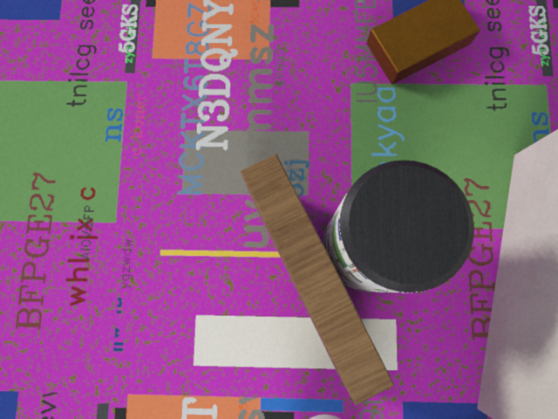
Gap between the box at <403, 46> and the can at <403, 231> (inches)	3.8 inches
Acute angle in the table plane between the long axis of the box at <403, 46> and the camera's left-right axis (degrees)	28 degrees
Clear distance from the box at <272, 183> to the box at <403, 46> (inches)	4.8 inches
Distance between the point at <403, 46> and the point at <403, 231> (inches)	7.3 inches
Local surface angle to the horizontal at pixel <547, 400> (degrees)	90 degrees
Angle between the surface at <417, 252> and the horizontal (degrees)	0 degrees
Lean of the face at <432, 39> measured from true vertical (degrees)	90 degrees
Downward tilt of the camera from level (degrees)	80 degrees
